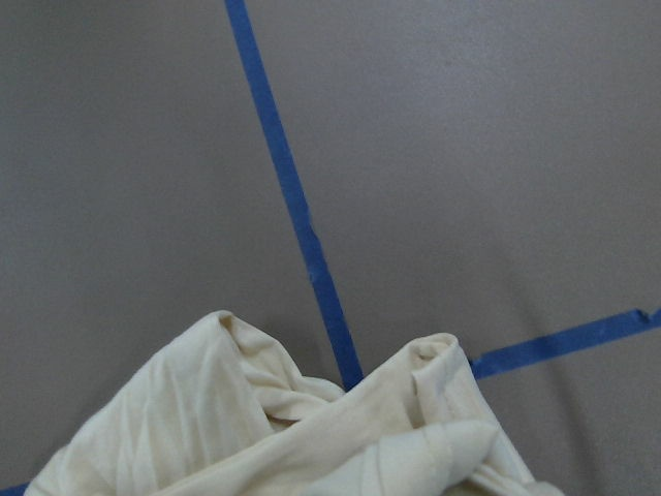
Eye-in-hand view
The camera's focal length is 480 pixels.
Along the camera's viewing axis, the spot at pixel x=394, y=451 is 7 inches out.
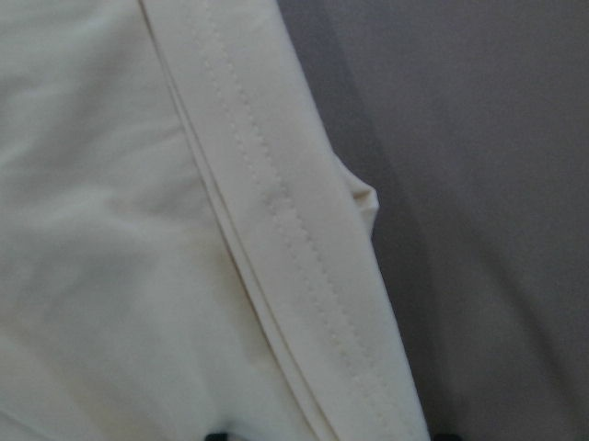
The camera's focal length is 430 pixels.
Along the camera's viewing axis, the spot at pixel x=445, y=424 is 6 inches out.
